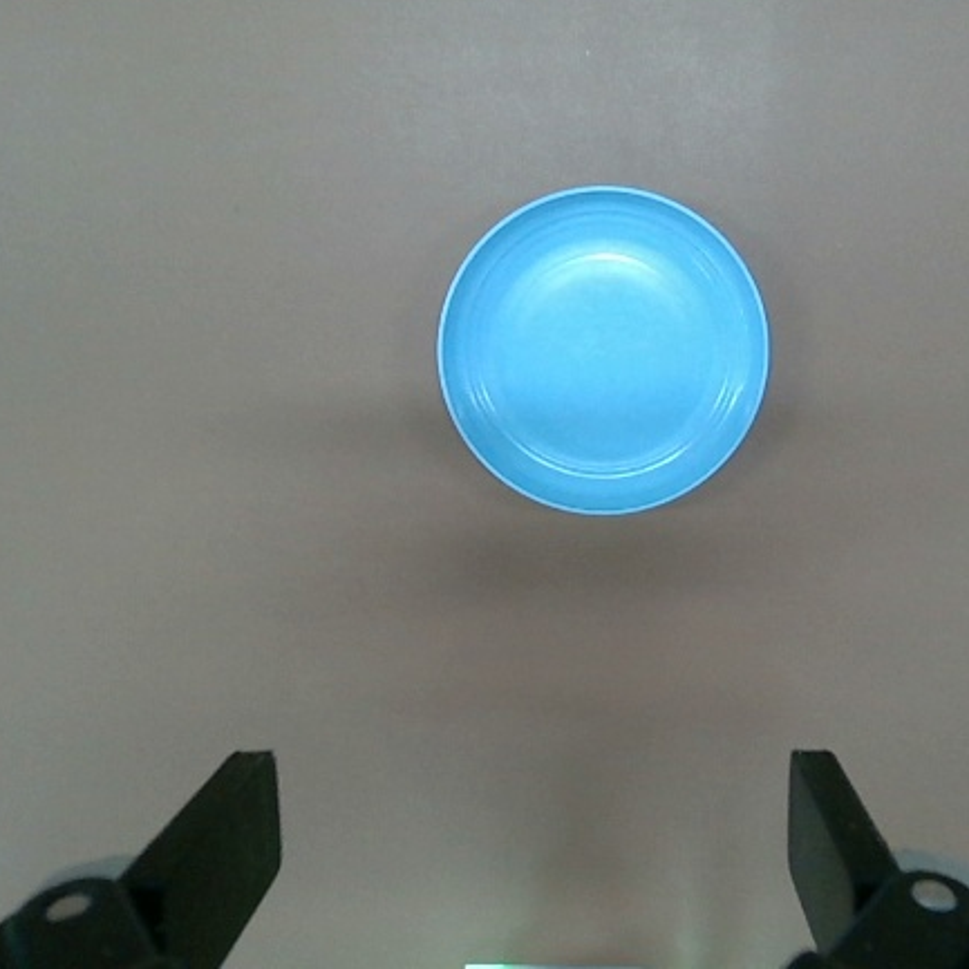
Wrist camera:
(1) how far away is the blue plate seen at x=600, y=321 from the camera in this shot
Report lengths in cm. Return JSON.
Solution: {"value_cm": 52.9}
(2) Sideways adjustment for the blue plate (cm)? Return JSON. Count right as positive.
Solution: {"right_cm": 1.6}
